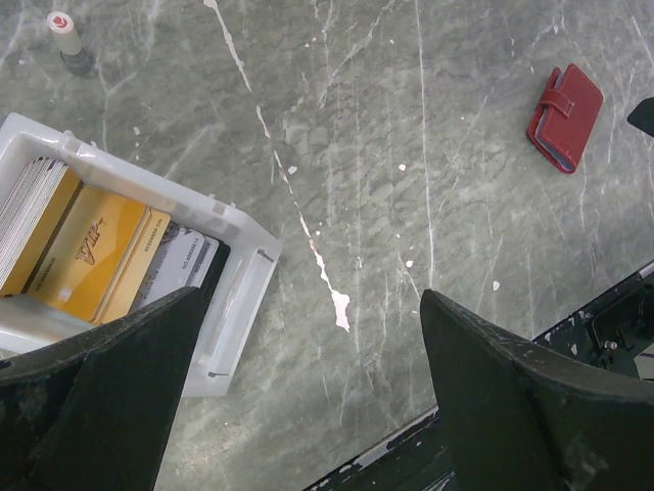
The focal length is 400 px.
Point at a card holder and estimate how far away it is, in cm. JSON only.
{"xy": [565, 115], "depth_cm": 44.6}
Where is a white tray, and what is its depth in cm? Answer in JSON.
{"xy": [245, 241], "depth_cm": 28.3}
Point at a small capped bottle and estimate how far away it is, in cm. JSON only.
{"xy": [69, 41], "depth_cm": 26.5}
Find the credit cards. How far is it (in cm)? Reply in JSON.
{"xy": [86, 251], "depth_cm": 27.8}
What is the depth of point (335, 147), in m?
0.373
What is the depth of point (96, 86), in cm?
30.8
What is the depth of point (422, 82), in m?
0.414
